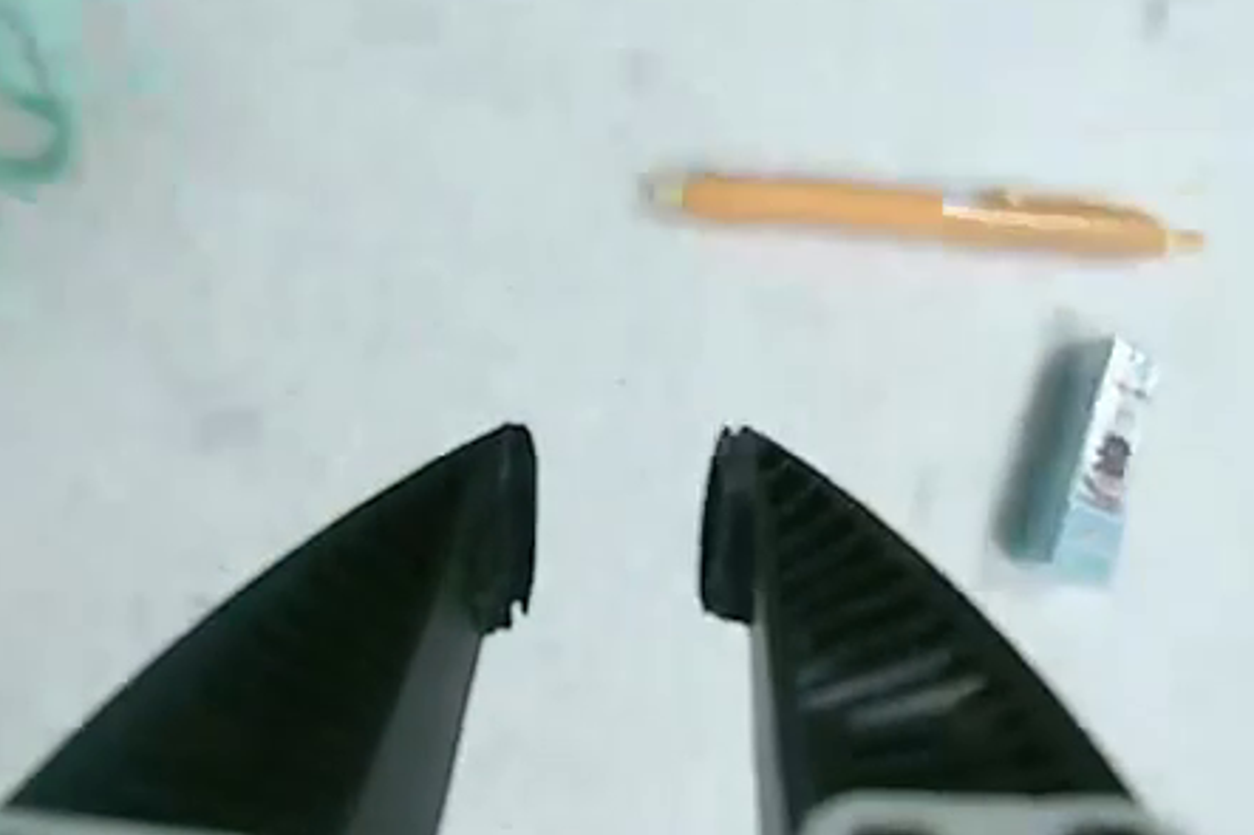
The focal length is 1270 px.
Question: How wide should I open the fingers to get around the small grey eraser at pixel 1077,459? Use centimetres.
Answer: 2.9 centimetres

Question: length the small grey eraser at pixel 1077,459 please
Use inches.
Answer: 2.6 inches

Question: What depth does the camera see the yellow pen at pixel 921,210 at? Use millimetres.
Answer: 335 millimetres

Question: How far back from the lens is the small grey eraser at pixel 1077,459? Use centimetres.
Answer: 32.8 centimetres

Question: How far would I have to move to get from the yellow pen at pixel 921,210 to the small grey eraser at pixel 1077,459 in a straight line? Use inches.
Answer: 2.9 inches

